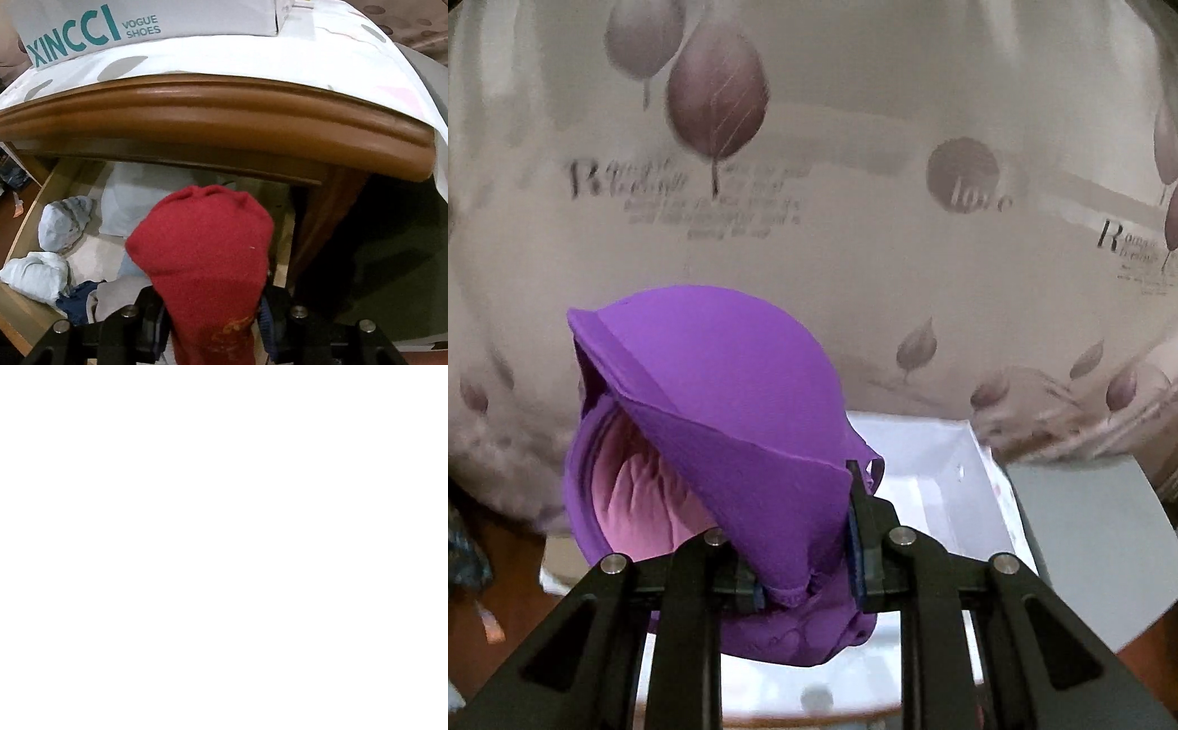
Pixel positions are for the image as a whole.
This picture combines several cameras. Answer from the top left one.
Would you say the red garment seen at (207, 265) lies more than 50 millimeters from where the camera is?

Yes

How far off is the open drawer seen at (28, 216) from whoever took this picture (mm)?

Roughly 259 millimeters

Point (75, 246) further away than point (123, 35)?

Yes

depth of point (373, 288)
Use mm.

Roughly 241 millimeters

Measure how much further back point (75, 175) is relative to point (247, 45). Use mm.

Roughly 236 millimeters

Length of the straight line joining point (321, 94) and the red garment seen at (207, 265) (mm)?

Roughly 81 millimeters

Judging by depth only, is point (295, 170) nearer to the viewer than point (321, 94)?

No

